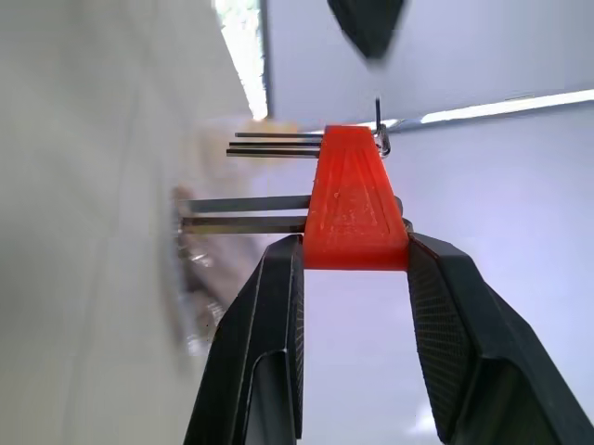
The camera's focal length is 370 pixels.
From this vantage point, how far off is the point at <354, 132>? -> 13.9 centimetres.
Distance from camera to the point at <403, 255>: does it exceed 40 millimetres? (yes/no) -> Yes.
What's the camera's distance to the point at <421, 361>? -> 8.4 centimetres.
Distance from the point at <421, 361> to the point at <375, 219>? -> 3.8 centimetres.
